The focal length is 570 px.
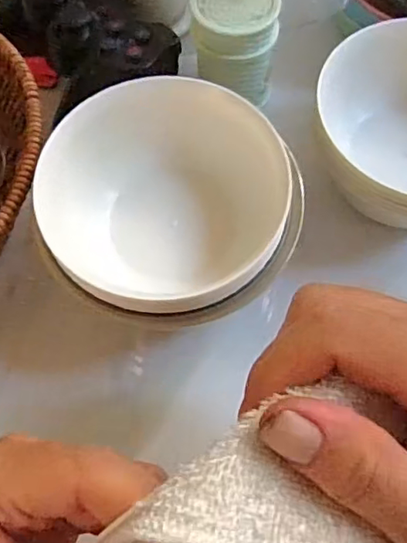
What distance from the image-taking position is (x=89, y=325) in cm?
31.4

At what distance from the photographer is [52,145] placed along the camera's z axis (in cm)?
26.2

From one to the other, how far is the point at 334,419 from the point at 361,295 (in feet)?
0.154

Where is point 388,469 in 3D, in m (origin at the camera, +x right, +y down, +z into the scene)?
(0.045, 0.048, 0.140)

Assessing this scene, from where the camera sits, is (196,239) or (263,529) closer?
(263,529)

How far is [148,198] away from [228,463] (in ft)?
0.562

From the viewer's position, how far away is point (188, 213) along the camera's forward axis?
0.955 feet

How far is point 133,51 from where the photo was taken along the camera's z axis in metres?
0.331

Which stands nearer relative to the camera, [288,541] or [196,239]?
[288,541]

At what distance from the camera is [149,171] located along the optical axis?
11.27 inches

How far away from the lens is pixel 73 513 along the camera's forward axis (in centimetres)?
16.5

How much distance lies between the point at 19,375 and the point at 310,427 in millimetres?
205

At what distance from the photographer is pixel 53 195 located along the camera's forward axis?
263mm

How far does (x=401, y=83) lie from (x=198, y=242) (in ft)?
0.481

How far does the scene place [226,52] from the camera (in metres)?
0.314

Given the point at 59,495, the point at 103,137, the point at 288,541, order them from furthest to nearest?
the point at 103,137 → the point at 59,495 → the point at 288,541

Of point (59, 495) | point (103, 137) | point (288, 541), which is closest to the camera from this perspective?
point (288, 541)

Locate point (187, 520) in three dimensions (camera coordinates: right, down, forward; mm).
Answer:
(-3, 57, 134)

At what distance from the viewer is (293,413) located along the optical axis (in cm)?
14.0

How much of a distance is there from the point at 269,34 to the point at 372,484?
0.254 meters

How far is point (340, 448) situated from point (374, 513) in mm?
18

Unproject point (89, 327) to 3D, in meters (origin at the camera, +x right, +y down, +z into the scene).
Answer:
(-0.062, 0.030, 0.314)

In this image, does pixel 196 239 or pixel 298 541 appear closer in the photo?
pixel 298 541
